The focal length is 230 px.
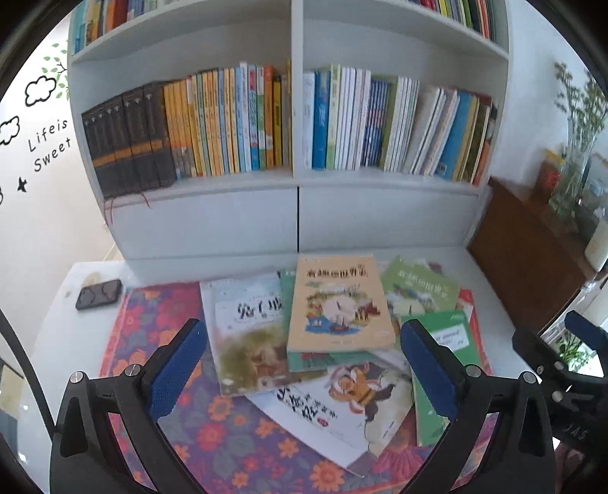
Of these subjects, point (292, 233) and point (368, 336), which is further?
point (292, 233)

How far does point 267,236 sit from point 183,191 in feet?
0.661

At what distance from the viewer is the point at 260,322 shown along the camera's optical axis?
0.385m

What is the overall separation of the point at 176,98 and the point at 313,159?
29.9cm

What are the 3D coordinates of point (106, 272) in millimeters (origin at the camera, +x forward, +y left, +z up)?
(469, 527, -50)

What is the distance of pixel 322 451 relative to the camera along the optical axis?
23.1cm

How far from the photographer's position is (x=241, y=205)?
0.443 meters

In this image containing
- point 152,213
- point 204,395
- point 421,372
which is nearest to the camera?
point 421,372

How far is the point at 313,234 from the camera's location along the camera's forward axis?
0.496 m

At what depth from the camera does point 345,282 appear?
448 mm

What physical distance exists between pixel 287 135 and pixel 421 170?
0.290 m

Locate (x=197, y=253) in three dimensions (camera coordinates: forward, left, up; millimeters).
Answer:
(518, 247, 2)

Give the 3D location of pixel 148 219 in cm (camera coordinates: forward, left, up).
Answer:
(45.3, 35.3, 8.0)

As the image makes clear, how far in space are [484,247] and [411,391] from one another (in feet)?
1.462

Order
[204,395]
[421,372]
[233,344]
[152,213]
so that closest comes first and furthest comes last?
[421,372] < [204,395] < [233,344] < [152,213]

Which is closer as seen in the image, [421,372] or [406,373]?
[421,372]

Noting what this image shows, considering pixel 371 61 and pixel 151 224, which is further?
pixel 151 224

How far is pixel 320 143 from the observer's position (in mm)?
399

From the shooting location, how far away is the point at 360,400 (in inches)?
11.16

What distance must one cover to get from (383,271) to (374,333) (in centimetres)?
16.3

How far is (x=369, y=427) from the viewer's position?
0.253m

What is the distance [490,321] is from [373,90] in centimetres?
53.9

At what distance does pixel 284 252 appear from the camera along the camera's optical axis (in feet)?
1.727
